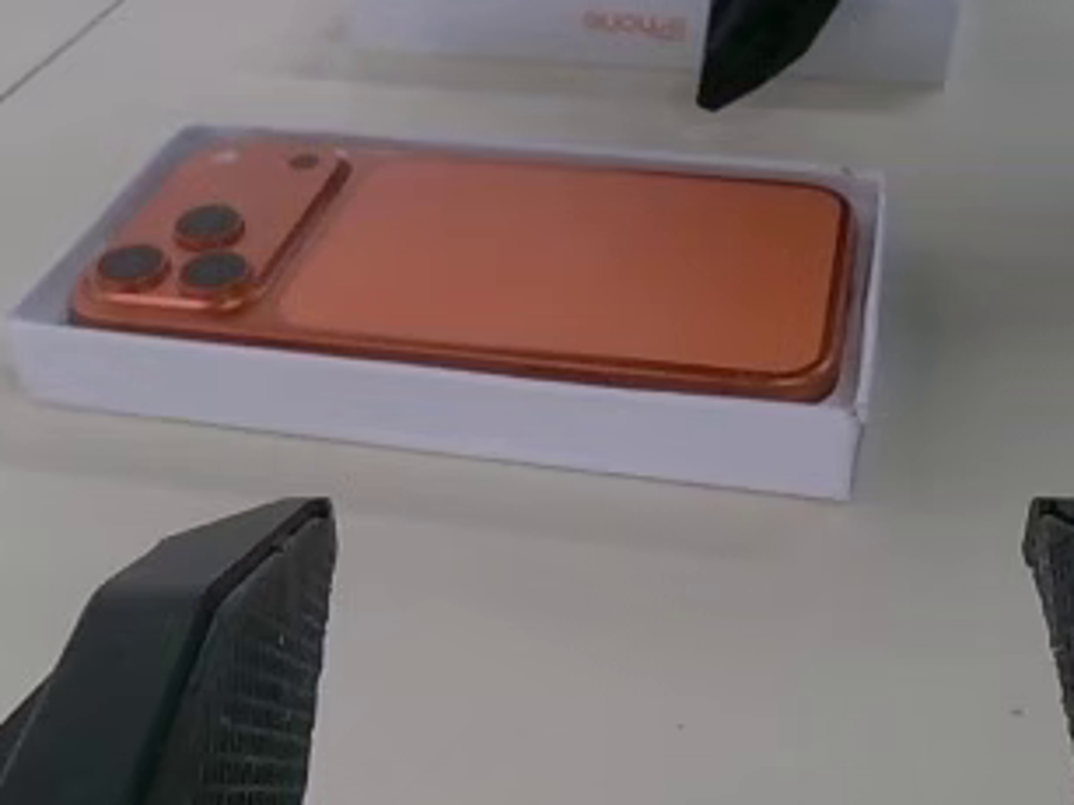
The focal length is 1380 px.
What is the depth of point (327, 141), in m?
0.340
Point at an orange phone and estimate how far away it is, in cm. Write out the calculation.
Position in the image: (610, 274)
Endpoints: (129, 223), (849, 298)
Apparent size = √((849 - 129)² + (298 - 223)²) = 724 px
True size ≈ 15.9 cm
Depth = focal length · true size / apparent size = 1380 · 15.9 / 724 = 30.3 cm
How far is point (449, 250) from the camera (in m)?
0.297
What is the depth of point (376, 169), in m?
0.326
